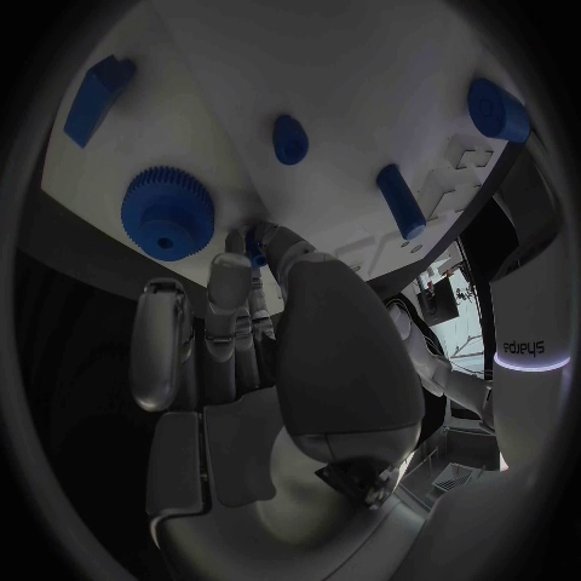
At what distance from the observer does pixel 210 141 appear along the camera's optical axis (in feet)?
0.202

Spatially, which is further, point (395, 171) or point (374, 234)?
point (374, 234)

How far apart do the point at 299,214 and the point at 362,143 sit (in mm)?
54

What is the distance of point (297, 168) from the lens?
74 millimetres

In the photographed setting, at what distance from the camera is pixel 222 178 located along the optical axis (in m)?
0.082

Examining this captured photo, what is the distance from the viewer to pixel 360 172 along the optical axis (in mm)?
81

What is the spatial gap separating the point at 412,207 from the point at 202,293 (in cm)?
23.2

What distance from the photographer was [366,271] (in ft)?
0.873

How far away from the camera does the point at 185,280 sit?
16.3 centimetres

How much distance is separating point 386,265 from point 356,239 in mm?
133

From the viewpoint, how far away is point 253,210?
0.109 meters

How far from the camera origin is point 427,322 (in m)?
1.338

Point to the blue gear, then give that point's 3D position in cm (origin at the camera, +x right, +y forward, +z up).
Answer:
[167,212], at (-6.3, 6.9, 3.3)

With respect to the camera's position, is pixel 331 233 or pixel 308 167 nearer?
pixel 308 167

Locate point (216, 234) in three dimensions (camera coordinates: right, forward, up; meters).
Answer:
(-0.056, 0.119, 0.035)

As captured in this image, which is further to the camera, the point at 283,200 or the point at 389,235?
the point at 389,235

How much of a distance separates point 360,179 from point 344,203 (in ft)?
0.062

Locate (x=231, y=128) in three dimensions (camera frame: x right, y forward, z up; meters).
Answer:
(-0.022, 0.050, 0.051)
